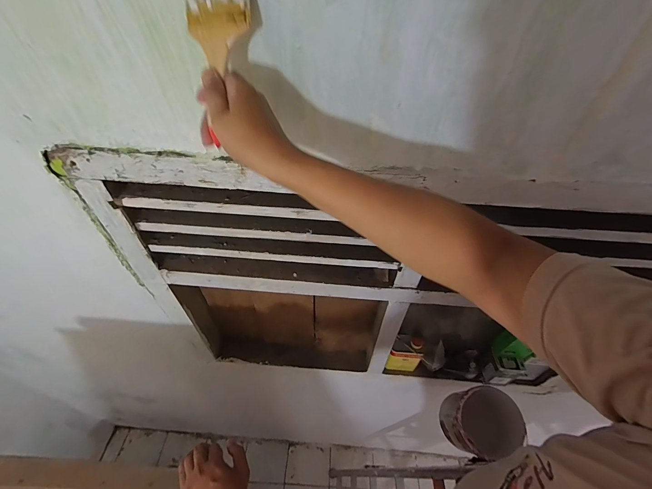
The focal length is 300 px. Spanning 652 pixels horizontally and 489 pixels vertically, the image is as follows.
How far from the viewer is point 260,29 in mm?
346

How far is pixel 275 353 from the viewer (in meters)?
1.196

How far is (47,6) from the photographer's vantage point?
34.6 cm

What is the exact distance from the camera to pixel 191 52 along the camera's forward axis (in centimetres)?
37.2

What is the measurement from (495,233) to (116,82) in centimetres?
49.5

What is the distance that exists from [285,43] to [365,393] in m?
2.564

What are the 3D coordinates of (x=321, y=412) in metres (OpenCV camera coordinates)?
(-0.035, 1.366, 2.481)

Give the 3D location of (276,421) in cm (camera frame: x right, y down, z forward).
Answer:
(-39.8, 141.2, 243.9)

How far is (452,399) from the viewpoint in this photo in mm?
1008

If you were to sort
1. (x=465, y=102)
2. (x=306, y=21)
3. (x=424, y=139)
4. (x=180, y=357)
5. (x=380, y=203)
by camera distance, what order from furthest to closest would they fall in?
(x=180, y=357), (x=424, y=139), (x=465, y=102), (x=306, y=21), (x=380, y=203)

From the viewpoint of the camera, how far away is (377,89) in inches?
15.11

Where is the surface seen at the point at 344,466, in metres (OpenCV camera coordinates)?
(0.141, 1.702, 2.342)

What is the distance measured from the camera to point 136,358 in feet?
6.540

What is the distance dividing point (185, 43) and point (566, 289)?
46.9cm

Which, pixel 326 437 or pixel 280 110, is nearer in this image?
pixel 280 110

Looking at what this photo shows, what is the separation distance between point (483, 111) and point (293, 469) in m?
2.729

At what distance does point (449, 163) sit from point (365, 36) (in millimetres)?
208

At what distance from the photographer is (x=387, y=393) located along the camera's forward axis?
242.4 cm

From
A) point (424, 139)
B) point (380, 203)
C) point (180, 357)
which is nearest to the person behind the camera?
point (380, 203)

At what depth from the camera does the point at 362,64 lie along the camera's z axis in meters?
0.365

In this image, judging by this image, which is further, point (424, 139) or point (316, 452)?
point (316, 452)

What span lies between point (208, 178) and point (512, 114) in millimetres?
453

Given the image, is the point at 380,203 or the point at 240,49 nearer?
the point at 380,203
